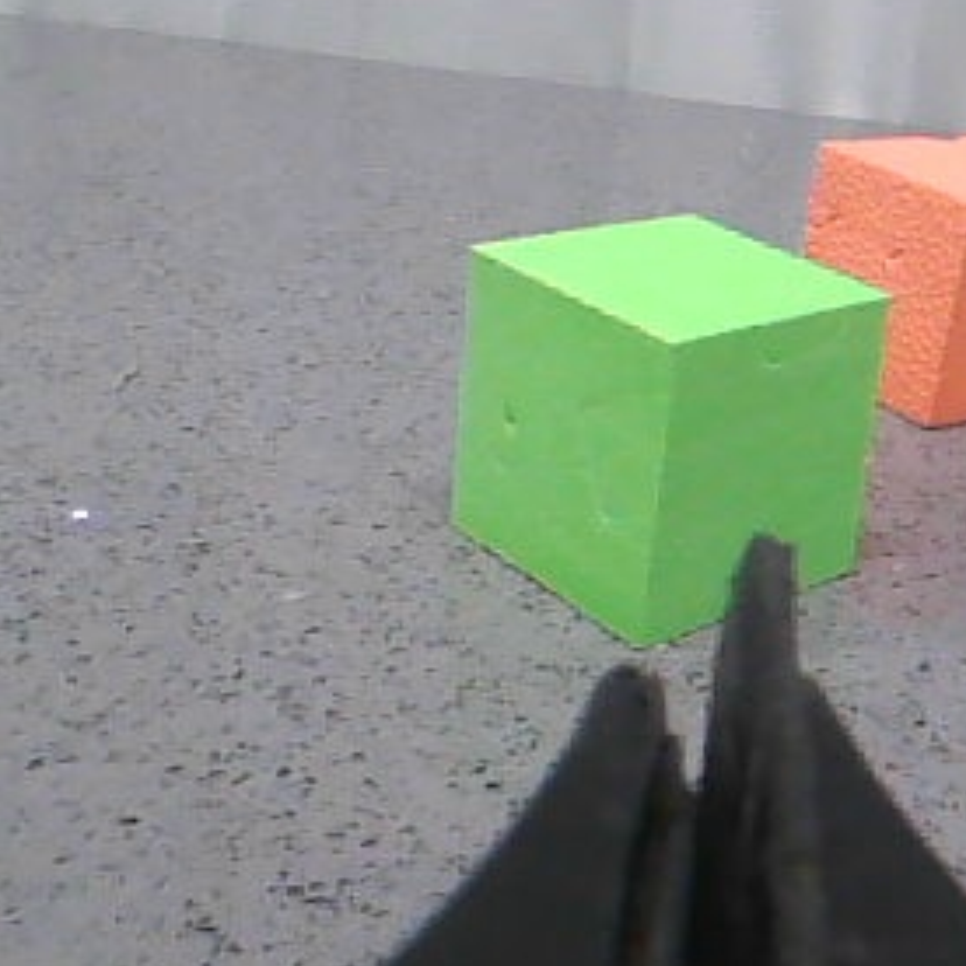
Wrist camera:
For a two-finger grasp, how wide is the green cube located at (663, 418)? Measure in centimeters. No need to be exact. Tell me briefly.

About 8 cm across.

